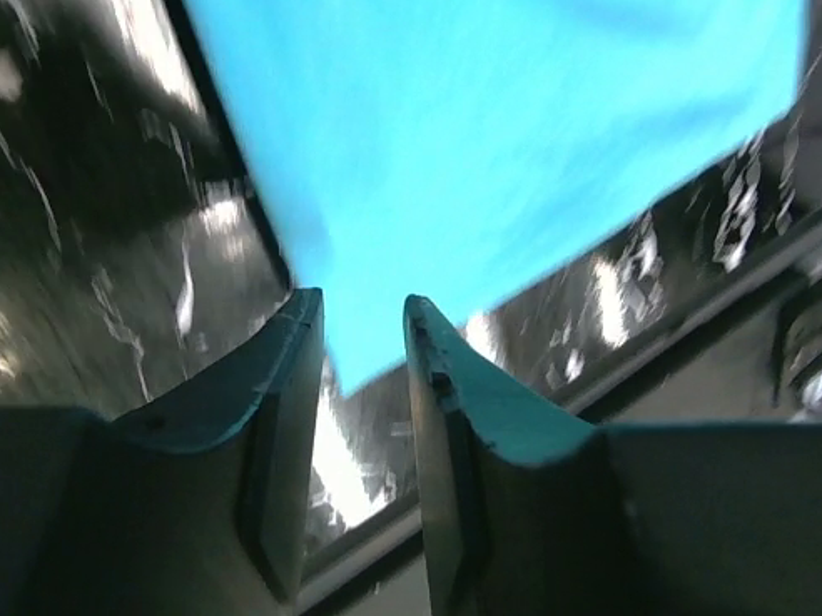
The camera sees the turquoise cloth at pixel <482, 34> at a depth of 18 centimetres.
Centering the tool tip on the turquoise cloth at pixel <482, 34> calls for a sideways translation of 3 centimetres right.
